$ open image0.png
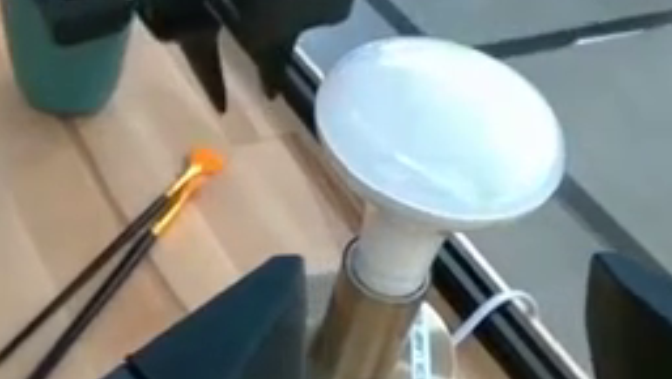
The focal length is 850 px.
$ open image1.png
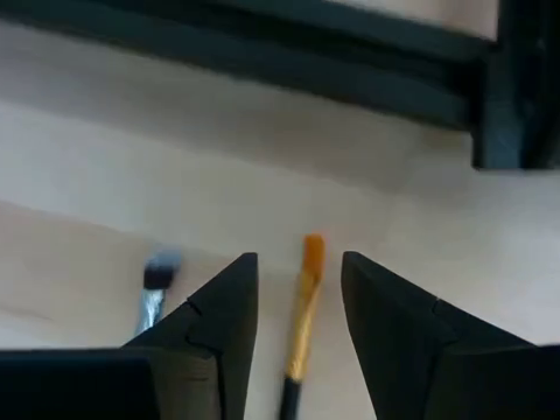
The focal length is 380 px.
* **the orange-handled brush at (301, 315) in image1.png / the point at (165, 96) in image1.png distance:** 0.08 m
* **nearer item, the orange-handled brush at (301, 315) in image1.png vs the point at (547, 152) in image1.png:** The point at (547, 152) in image1.png
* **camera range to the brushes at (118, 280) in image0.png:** 0.43 m
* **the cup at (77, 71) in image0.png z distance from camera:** 0.49 m
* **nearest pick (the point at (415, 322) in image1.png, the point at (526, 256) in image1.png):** The point at (415, 322) in image1.png
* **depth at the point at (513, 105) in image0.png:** 0.31 m
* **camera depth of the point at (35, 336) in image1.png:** 0.13 m
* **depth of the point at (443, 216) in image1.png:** 0.11 m
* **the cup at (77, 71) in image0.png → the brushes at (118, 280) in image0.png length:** 0.13 m
